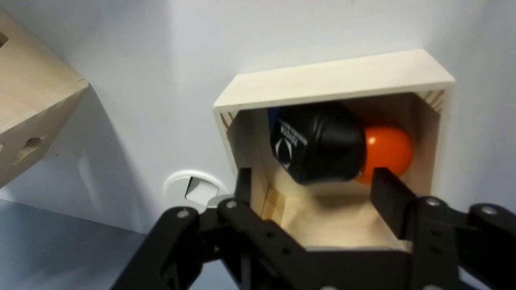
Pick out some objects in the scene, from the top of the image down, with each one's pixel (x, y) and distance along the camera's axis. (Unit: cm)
- wooden box: [410, 89], 15.3 cm
- wooden block: [39, 92], 23.1 cm
- orange ball: [391, 148], 19.1 cm
- white round cable grommet: [192, 188], 32.1 cm
- wooden block: [274, 205], 27.4 cm

